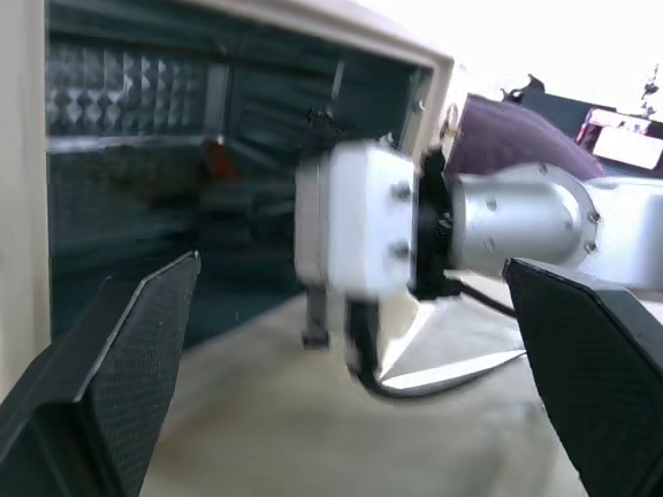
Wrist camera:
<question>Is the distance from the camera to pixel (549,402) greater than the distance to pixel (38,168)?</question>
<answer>no</answer>
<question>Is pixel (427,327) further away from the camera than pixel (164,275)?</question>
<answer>yes</answer>
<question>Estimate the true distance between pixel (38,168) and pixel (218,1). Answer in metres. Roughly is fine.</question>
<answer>roughly 0.08 m</answer>
